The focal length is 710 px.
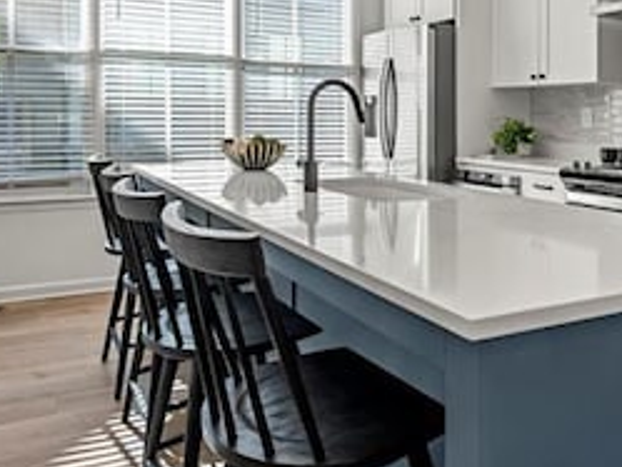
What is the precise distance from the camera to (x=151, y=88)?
15.8 ft

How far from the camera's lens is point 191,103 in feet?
16.3

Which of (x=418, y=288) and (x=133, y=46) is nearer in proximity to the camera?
(x=418, y=288)

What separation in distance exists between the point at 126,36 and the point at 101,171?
2.04m

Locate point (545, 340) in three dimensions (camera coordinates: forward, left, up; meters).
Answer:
(1.06, -0.35, -0.15)

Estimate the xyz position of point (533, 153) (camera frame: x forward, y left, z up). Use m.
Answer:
(4.75, -1.53, 0.56)

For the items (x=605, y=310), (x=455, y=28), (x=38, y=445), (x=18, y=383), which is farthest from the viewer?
(x=455, y=28)

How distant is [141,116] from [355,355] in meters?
3.55

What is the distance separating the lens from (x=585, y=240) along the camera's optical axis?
1.51 m

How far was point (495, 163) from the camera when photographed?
4.27 m

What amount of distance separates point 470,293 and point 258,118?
4.29m

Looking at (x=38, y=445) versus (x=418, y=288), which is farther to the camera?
(x=38, y=445)

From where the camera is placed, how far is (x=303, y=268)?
158 cm

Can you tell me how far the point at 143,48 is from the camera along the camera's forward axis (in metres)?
4.75

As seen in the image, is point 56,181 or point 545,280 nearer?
point 545,280

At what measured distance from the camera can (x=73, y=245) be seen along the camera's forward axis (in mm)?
4737

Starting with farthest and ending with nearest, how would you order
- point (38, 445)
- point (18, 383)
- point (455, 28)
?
point (455, 28) > point (18, 383) > point (38, 445)

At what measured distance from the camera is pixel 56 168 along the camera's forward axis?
4667 mm

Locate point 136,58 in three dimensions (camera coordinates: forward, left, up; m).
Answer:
(4.74, 1.15, 1.18)

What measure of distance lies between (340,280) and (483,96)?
364cm

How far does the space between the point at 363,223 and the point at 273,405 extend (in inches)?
18.2

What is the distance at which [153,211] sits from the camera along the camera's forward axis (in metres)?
1.58

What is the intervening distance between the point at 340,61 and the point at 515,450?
15.3ft
